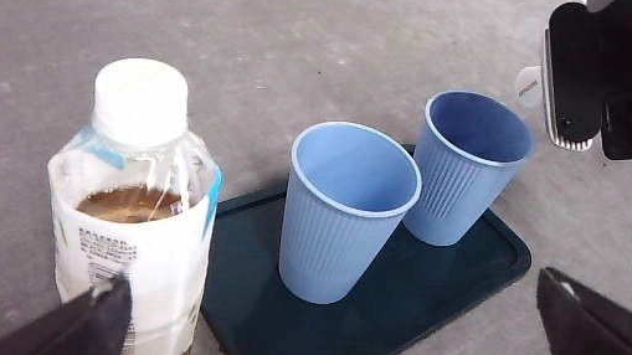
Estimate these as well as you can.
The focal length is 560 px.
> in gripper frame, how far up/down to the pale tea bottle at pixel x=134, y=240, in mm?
down 30
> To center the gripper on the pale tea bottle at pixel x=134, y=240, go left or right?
left
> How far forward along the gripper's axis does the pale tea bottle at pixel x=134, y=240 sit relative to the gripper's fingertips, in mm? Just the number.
75
